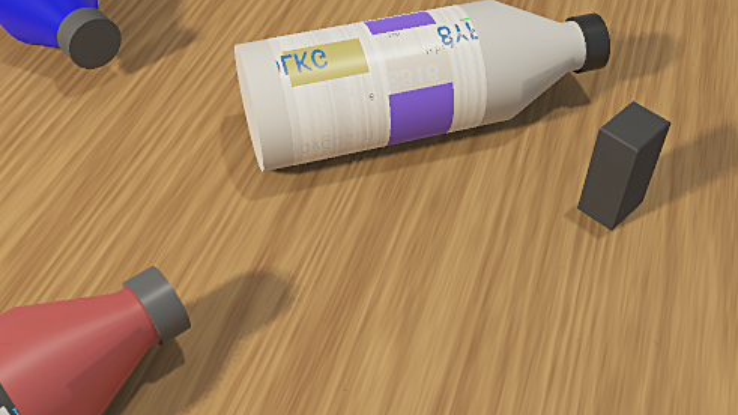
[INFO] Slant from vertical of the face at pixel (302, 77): 59°
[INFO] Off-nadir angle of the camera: 41°
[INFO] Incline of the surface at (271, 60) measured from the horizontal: 9°
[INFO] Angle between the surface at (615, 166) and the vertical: 0°
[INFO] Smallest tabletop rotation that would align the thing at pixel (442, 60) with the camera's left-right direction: 16°
